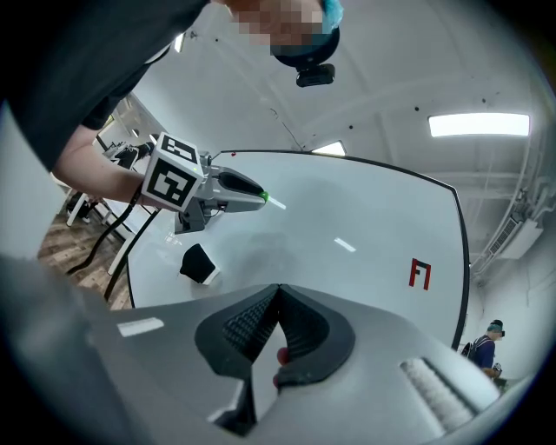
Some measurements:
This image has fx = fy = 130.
Operator: Please compute the straight-line distance between the point at 285,210 and the point at 370,220. Report lengths in cm.
Robot: 21.3
Operator: Please compute the straight-line distance between the point at 380,188 and the point at 278,174. Report lengths in cm.
Robot: 33.4
Operator: Please compute the straight-line distance between the point at 304,100 and the point at 297,274. Report lengths in cm.
Robot: 272.6
